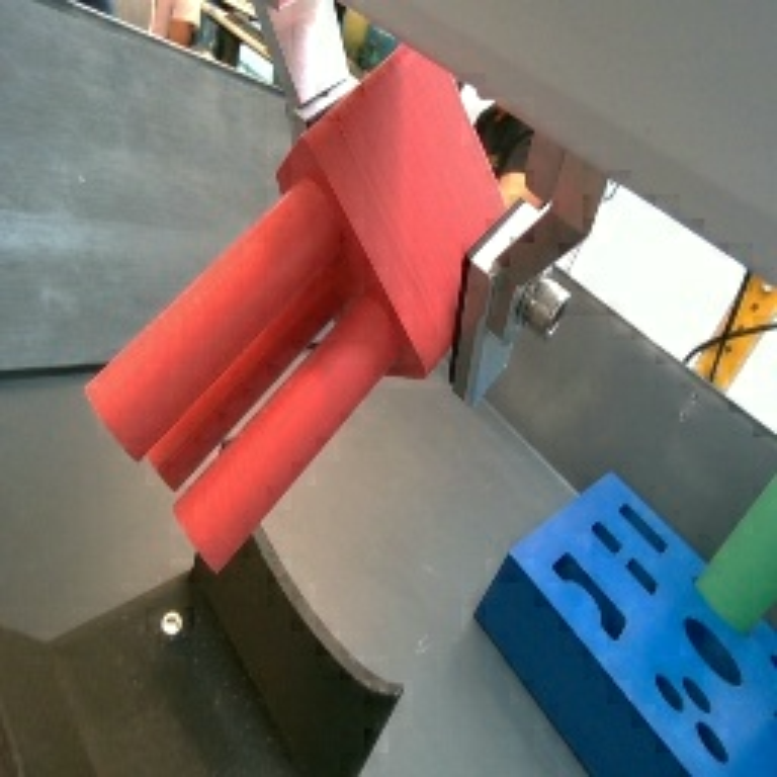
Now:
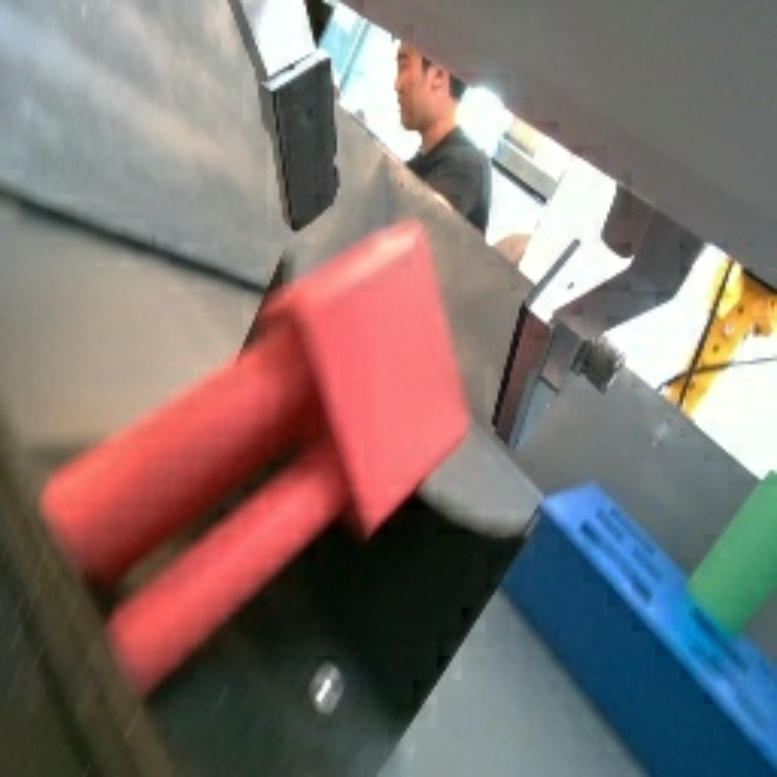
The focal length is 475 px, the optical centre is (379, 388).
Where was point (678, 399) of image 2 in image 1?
[711, 366]
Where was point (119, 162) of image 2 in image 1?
[127, 298]
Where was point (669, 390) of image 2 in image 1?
[702, 356]
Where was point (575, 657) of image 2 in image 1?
[544, 690]
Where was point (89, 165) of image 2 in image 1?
[102, 314]
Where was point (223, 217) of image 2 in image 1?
hidden
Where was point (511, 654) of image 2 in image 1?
[476, 698]
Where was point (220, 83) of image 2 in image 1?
[211, 171]
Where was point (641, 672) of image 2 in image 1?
[599, 710]
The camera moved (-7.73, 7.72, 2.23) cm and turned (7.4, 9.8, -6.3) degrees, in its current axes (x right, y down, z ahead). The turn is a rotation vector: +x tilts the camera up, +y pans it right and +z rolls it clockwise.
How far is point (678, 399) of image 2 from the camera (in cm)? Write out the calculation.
Match in image 1: (711, 366)
Lens distortion: small
With the camera's turn undone = (711, 366) rotated by (-7.4, -9.8, 6.3) degrees = (601, 456)
Parallax in x = 601 − 678 = -77 px
Pixels from centre = 601 − 379 = 222 px
Depth = (focal length × move right − pixels from centre × move ahead) ÷ parallax = (475 × (-7.73) − 222 × 2.23) ÷ (-77) = (-3671.75 − 495.06) ÷ (-77) = -4166.81 ÷ (-77) = 54.1 cm
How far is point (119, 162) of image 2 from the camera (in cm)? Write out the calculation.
Match in image 1: (127, 298)
Lens distortion: small, but non-square pixels can throw off triangulation
Depth by eye ≈ 29.8 cm
